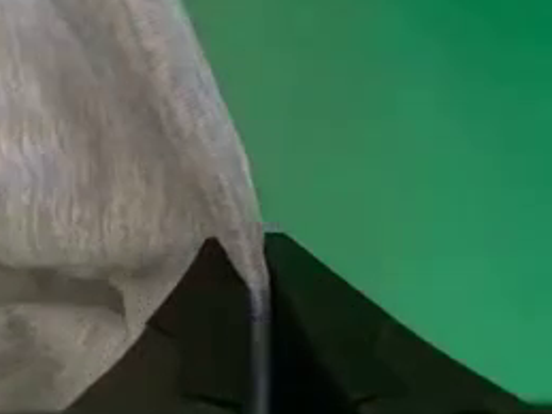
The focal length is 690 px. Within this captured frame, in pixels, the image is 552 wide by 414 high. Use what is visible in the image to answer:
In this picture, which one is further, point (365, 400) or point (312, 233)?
point (312, 233)

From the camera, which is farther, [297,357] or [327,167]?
[327,167]

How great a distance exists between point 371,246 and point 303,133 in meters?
0.04

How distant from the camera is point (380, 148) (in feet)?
0.68

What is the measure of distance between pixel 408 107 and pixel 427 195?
0.086 feet

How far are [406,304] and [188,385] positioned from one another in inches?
6.08

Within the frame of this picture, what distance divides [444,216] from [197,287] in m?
0.14

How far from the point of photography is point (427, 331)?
0.693 feet

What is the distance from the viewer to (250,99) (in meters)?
0.20

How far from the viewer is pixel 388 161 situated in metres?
0.21

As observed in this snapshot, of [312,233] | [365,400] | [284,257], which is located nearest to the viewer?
[365,400]

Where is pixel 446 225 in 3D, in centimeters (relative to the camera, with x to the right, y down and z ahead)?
(4.9, 0.5, 21.2)

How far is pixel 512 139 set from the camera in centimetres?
21.7

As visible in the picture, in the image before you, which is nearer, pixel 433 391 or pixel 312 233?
pixel 433 391

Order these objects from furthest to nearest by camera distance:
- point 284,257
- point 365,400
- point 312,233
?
1. point 312,233
2. point 284,257
3. point 365,400

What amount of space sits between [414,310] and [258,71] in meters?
0.08

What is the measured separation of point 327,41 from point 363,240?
5.9cm

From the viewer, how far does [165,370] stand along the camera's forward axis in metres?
0.07

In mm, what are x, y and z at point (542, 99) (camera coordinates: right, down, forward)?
(79, -33, 220)

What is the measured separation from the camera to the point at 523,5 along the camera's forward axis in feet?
0.71

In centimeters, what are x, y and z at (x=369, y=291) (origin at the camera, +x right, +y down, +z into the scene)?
(2.6, 2.4, 20.7)

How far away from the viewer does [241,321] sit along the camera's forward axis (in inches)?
3.04

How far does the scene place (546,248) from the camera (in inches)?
8.65
